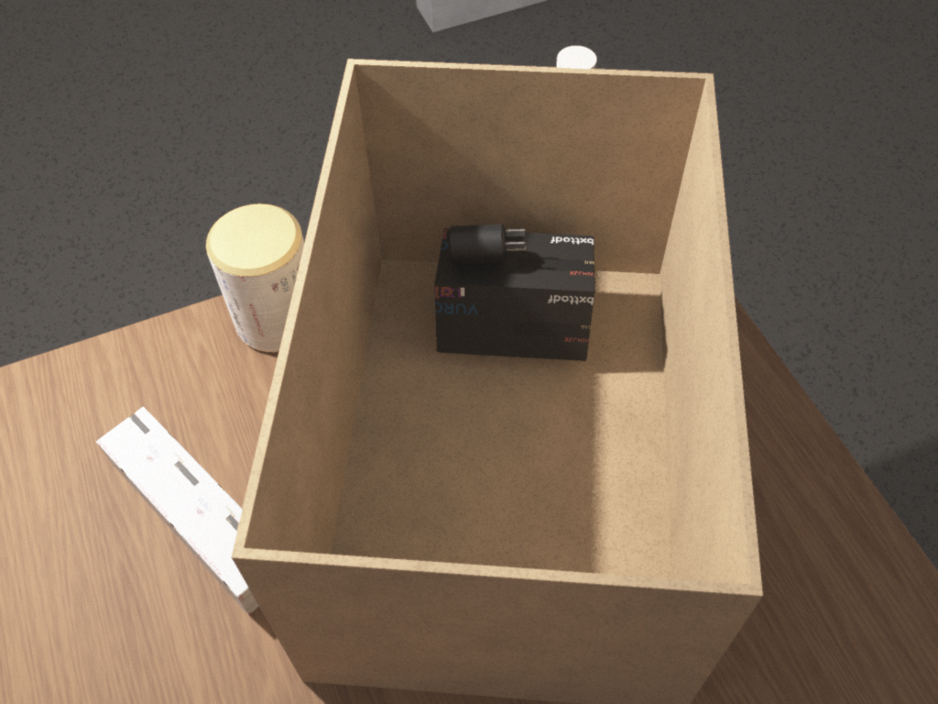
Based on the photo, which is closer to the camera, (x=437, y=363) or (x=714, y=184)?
(x=714, y=184)

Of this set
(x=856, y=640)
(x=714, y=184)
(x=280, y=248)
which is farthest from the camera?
(x=280, y=248)

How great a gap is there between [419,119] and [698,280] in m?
0.243

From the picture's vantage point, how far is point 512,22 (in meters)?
2.161

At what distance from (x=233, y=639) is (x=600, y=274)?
1.412ft

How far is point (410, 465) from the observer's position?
0.743 meters

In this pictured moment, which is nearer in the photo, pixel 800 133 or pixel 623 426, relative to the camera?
pixel 623 426

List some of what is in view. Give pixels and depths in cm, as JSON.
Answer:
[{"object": "box", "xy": [518, 301], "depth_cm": 73.9}]

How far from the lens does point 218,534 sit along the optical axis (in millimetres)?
675

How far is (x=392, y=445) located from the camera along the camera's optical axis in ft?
2.470

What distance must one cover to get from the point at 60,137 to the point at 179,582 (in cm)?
155.3

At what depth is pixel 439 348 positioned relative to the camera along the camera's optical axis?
782mm

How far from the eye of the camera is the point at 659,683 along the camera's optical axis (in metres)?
0.589

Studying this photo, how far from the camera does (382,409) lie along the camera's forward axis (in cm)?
77.2

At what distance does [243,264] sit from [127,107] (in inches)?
58.36

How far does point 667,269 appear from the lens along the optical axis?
2.629 feet

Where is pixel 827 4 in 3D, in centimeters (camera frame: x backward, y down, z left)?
(-218.0, -79.7, -82.2)

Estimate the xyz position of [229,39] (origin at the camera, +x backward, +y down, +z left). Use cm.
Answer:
(-214.2, -70.3, 54.0)
